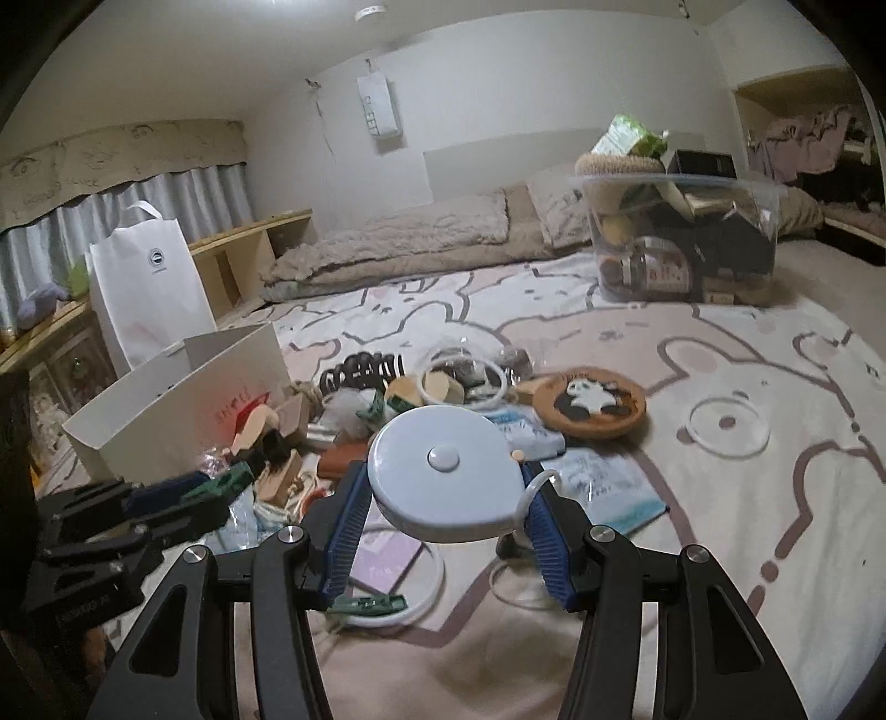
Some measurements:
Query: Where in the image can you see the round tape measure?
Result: (443, 476)
